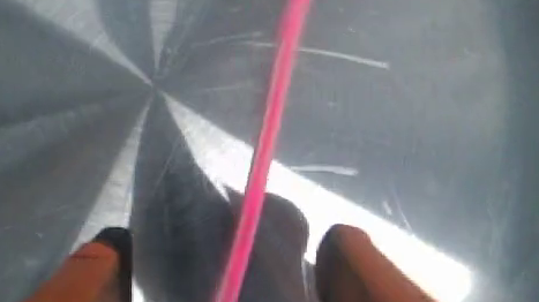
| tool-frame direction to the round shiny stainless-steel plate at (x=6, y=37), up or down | up |
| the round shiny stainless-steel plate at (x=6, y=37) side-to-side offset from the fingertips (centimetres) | 6.1 to the left |
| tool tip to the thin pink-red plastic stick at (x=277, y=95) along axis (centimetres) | 5.4 |
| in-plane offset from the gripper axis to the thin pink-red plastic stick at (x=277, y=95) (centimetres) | 1.4 to the right; 2.1 up |
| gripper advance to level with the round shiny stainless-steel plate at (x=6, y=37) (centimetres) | 5.3 |
